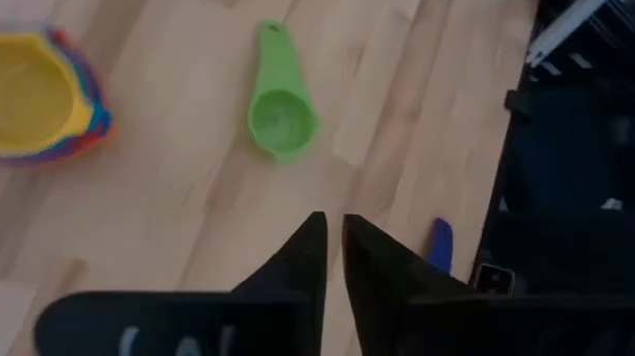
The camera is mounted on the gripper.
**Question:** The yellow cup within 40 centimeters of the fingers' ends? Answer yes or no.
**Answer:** Yes.

